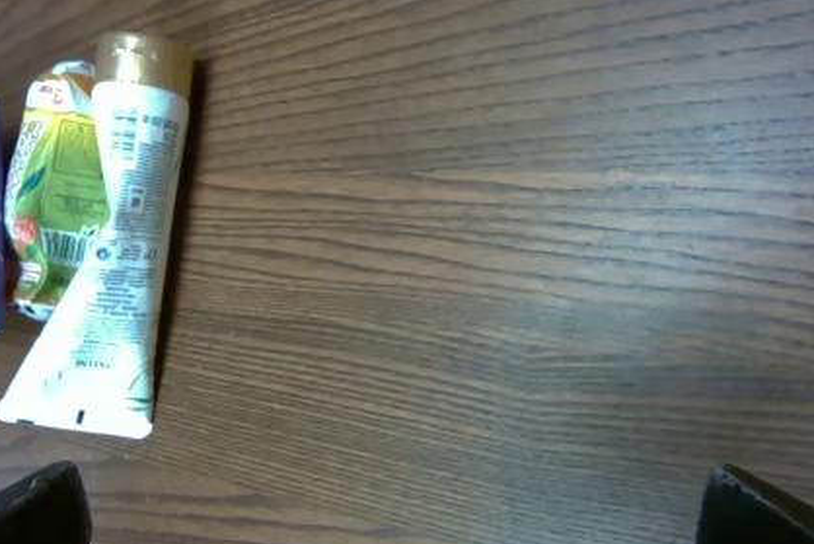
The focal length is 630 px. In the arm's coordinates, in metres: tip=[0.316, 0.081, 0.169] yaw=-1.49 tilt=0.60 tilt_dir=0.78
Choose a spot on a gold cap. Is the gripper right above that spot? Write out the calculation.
Gold cap: at (147, 61)
Spot straight below the gripper: (569, 360)
Offset right in the picture ≈ -0.197 m
Offset up in the picture ≈ 0.139 m
Picture right, in the arm's axes = (cos(yaw), sin(yaw)) = (cos(-1.49), sin(-1.49)) = (0.081, -0.997)
Picture up, in the arm's axes = (-sin(yaw), cos(yaw)) = (0.997, 0.081)
Move = offset right · picture right + offset up · picture up = -0.197 · (0.081, -0.997) + 0.139 · (0.997, 0.081) = (0.123, 0.208) m
Target = tip + move = (0.316, 0.081) + (0.123, 0.208) = (0.439, 0.289) m
Distance to move = √(0.123² + 0.208²) = 0.242 m
Lined up (within 0.02 m)? 0.242 ≥ 0.02, so no
